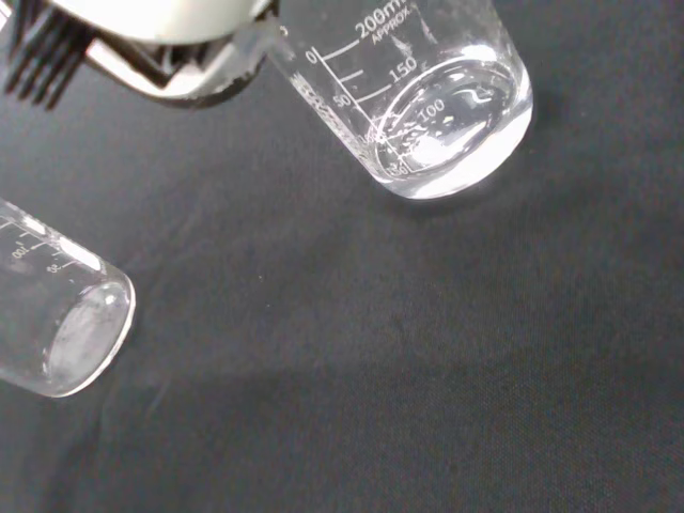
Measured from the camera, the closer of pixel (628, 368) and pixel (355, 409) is pixel (628, 368).
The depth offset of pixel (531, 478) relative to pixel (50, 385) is -11.8 cm.
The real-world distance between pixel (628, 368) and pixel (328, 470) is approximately 8.9 cm.
